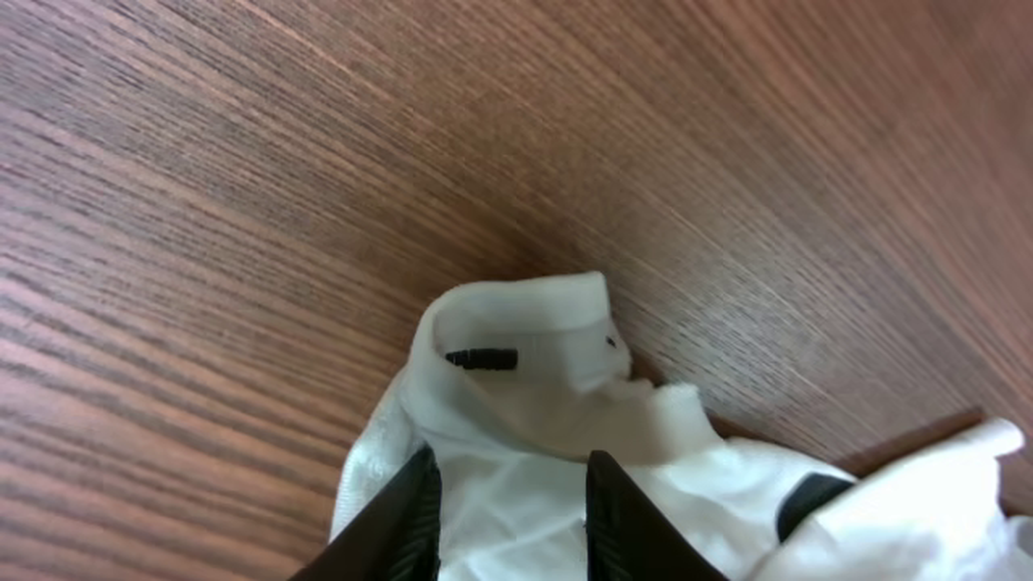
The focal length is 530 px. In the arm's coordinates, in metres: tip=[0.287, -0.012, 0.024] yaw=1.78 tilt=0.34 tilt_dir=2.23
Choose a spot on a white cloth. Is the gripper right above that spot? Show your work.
White cloth: pixel (510, 425)
Going straight down, the gripper lands at: (480, 411)
Error right in the image ≈ 0.007 m
Error up in the image ≈ -0.005 m
Image right, in the arm's axes = (cos(yaw), sin(yaw)) = (cos(1.78), sin(1.78)) = (-0.208, 0.978)
Image up, in the arm's axes = (-sin(yaw), cos(yaw)) = (-0.978, -0.208)
Move = error right × image right + error up × image up = 0.007 × (-0.208, 0.978) + (-0.005) × (-0.978, -0.208) = (0.003, 0.008) m
New position = tip + move = (0.287, -0.012) + (0.003, 0.008) = (0.290, -0.004) m
Distance to move = √(0.003² + 0.008²) = 0.009 m
Lined up (within 0.02 m)? 0.009 < 0.02, so yes
